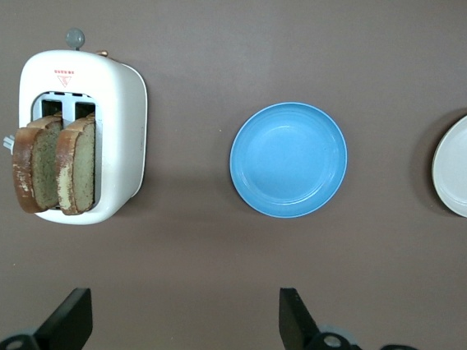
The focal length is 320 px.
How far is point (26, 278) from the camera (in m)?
0.614
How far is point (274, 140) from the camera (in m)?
0.551
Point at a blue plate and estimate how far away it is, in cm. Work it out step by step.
Pixel: (289, 160)
Edges: (229, 160), (347, 160)
Size in the image = 347 − 229 = 118 px
True size ≈ 19.8 cm
Distance = focal length × true size / size in the image = 320 × 19.8 / 118 = 53.7 cm
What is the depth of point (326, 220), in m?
0.583
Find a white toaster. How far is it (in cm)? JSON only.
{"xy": [117, 138], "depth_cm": 40.5}
